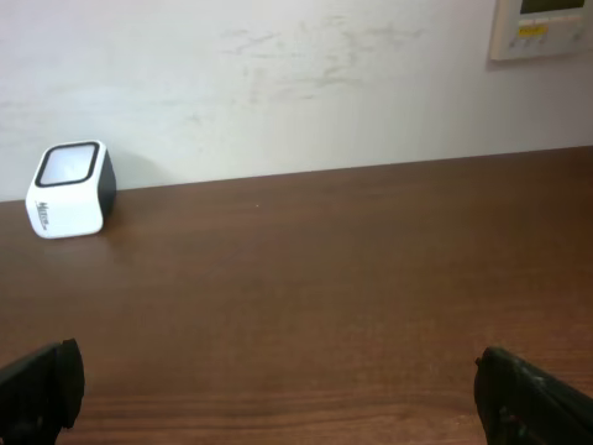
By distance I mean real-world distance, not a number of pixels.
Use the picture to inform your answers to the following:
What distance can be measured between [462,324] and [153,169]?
1.572ft

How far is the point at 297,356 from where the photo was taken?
0.315 m

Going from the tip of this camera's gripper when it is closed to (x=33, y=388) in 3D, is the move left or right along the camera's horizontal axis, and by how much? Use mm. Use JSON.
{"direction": "left", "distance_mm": 46}

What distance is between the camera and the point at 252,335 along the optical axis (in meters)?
0.337

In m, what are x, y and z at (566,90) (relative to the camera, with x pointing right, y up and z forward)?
(0.387, 0.189, 0.599)

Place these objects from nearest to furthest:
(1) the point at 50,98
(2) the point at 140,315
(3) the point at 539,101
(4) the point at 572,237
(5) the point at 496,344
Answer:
1. (5) the point at 496,344
2. (2) the point at 140,315
3. (4) the point at 572,237
4. (1) the point at 50,98
5. (3) the point at 539,101

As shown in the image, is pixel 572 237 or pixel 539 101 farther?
pixel 539 101

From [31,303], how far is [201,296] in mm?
178

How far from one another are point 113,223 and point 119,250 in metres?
0.077

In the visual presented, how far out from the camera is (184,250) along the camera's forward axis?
457mm

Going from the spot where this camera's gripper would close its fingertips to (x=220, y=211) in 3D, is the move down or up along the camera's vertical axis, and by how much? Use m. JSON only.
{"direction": "up", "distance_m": 0.049}

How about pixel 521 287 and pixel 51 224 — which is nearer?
pixel 521 287

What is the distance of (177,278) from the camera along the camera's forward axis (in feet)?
1.345

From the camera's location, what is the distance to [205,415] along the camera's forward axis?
0.272 m

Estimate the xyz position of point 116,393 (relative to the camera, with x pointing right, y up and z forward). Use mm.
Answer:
(-134, -128, 289)

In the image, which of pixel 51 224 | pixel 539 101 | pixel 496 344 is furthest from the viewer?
pixel 539 101

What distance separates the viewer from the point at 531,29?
53.9 cm

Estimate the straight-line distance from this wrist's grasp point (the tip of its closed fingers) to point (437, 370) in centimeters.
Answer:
24.2

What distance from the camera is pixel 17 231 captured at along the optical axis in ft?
1.704

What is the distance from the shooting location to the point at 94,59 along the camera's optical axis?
0.523 m

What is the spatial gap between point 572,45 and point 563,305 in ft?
1.305

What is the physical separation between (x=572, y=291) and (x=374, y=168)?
32.1cm

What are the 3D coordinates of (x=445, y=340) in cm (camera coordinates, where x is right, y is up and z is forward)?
(11.6, -9.3, 32.3)

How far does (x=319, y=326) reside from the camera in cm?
34.2

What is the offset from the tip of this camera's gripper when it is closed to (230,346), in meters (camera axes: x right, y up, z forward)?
(-0.048, -0.067, 0.232)

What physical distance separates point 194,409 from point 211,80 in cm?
43.2

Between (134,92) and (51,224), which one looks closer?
(51,224)
